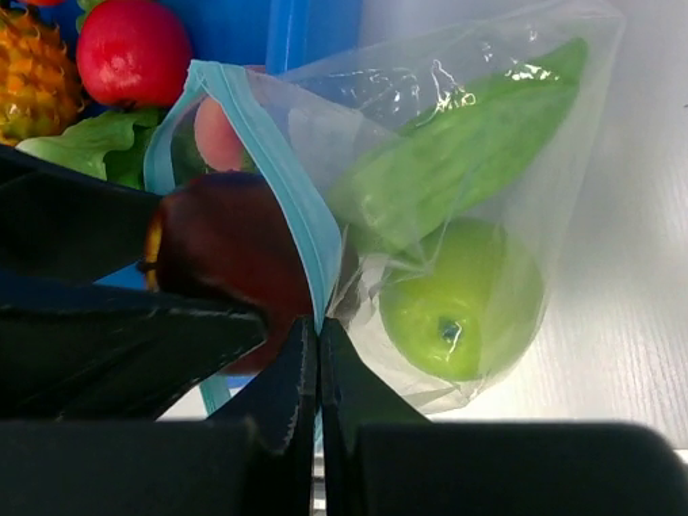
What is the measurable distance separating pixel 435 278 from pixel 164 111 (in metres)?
0.255

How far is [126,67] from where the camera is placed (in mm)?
345

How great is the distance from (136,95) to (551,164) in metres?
0.272

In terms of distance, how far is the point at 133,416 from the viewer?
0.159 m

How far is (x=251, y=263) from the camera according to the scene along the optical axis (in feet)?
0.553

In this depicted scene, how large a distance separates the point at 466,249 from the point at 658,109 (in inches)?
5.22

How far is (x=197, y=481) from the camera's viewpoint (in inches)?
1.24

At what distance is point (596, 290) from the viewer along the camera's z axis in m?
0.308

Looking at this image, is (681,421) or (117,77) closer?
(681,421)

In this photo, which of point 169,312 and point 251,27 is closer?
point 169,312

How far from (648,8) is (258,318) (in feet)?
0.839

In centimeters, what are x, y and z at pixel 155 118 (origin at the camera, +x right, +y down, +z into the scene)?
(-13.3, -9.8, 36.7)

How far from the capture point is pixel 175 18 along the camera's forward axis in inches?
14.32

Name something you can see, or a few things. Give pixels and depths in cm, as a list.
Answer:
- flimsy bag [496, 107]: 25.5 cm

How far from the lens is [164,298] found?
0.492ft

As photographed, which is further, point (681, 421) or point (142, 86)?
point (142, 86)

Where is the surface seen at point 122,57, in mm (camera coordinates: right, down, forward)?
(-146, -132, 343)

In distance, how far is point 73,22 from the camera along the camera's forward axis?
420mm
